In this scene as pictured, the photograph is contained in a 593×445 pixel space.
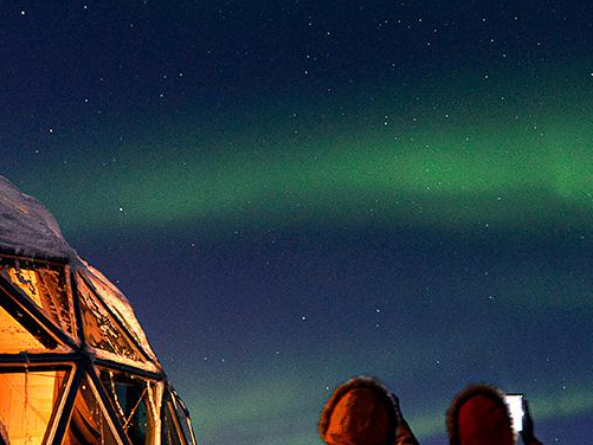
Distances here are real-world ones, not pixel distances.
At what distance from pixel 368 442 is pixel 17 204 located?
5.25 metres

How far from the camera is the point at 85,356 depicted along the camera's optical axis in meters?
6.12

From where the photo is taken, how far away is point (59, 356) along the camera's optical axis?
236 inches

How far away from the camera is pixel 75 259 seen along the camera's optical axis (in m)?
7.08

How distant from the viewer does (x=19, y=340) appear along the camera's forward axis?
19.8 feet

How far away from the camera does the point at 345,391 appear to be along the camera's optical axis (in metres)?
3.52

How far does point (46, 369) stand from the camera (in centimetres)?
592

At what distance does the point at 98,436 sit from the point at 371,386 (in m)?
3.32

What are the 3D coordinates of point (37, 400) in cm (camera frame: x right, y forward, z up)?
(-232, 669, -159)

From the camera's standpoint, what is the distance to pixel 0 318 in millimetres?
5985

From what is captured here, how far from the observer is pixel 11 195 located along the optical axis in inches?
301

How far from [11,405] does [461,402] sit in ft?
15.0

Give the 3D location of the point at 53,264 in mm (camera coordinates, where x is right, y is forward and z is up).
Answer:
(-2175, 6787, -376)

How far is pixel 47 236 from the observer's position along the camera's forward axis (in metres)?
6.98

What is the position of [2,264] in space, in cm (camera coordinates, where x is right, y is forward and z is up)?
(-242, 621, -35)
